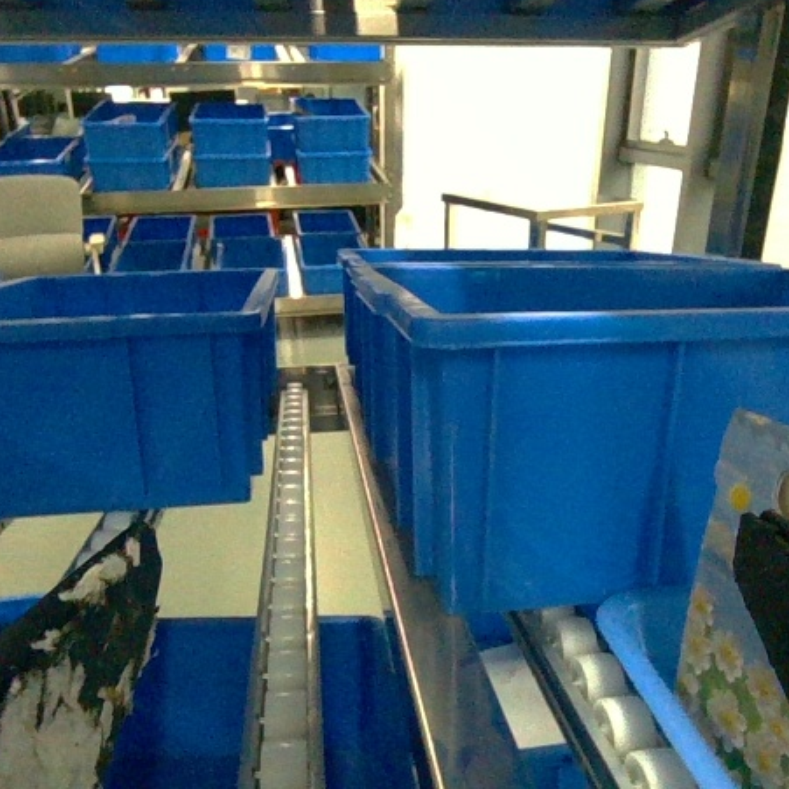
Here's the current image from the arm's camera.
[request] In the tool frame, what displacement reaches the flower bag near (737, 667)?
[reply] 13.5 cm to the right, then 18.0 cm down, then 11.5 cm forward.
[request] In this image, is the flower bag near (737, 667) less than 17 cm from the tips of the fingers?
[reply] No.
